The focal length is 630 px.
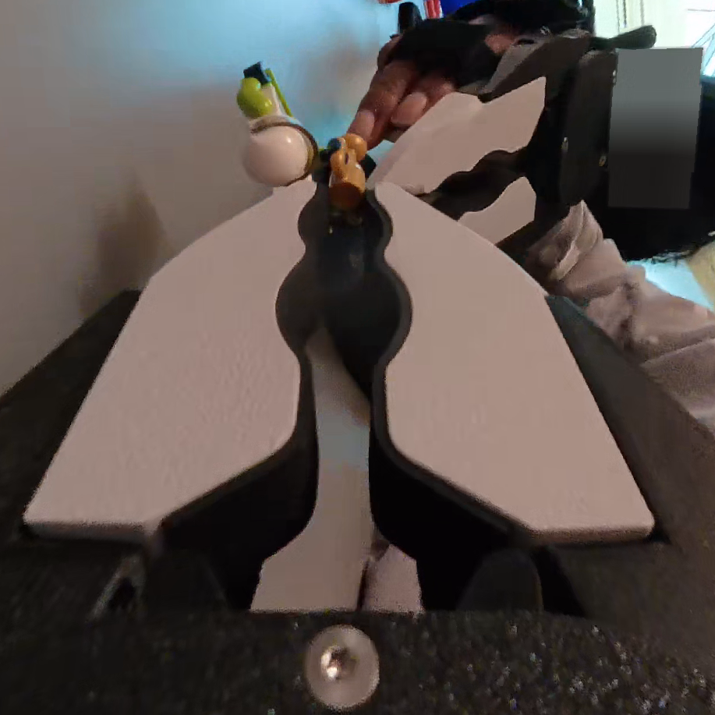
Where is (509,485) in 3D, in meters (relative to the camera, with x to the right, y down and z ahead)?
(0.016, 0.013, 0.072)

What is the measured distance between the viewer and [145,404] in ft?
0.256

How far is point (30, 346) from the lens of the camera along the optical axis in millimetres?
126

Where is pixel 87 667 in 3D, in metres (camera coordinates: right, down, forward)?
(-0.021, 0.023, 0.054)

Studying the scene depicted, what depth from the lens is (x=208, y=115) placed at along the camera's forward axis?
20.1 centimetres

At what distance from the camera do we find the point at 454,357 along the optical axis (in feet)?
0.280

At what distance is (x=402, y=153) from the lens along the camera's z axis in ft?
0.688

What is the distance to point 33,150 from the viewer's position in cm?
12.6

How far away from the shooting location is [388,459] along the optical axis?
0.074 meters

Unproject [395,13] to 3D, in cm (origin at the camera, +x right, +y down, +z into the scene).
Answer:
(4.0, -35.8, 59.2)

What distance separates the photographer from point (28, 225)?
126mm

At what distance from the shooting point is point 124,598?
0.065 m
